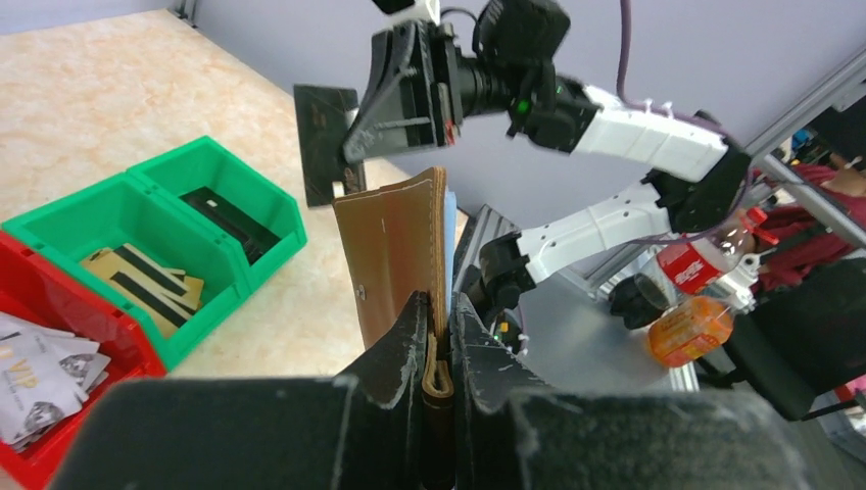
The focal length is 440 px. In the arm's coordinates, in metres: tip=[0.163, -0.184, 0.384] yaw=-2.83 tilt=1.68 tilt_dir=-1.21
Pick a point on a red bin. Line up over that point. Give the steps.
Red bin: pixel (43, 296)
Spot straight below the gripper: below the image
Error right in the image: about -0.228 m
Error up in the image: about 0.155 m
Image right, in the arm's axes = (cos(yaw), sin(yaw)) = (cos(-2.83), sin(-2.83)) = (-0.952, -0.307)
Image up, in the arm's axes = (-sin(yaw), cos(yaw)) = (0.307, -0.952)
Move = error right * image right + error up * image up = -0.228 * (-0.952, -0.307) + 0.155 * (0.307, -0.952) = (0.265, -0.078) m
Goal = tip + move = (0.163, -0.184) + (0.265, -0.078) = (0.428, -0.262) m
Distance to move = sqrt(0.265^2 + (-0.078)^2) = 0.276 m
Lined up before the move (within 0.02 m)? 0.276 >= 0.02, so no
